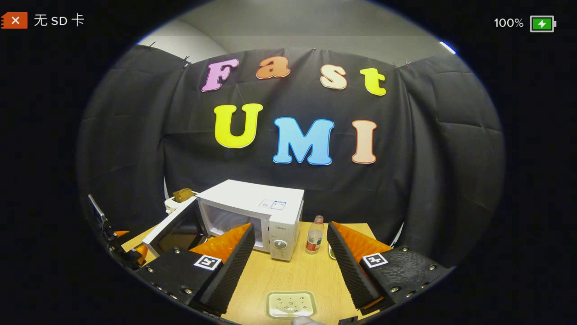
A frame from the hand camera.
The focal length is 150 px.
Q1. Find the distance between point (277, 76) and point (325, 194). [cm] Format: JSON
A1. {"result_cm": 89}

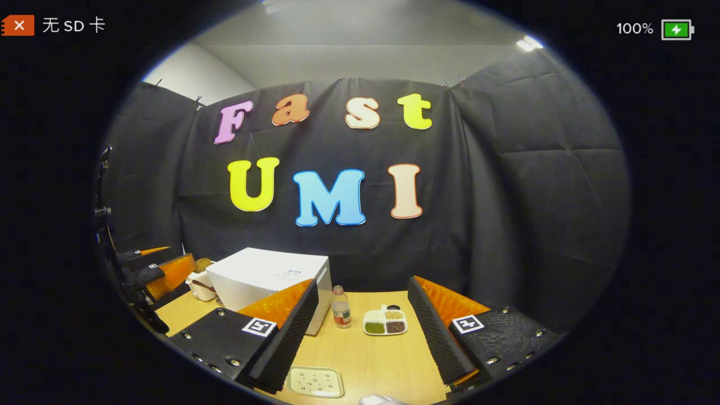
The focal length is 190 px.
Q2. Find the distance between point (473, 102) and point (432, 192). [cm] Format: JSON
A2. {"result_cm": 62}

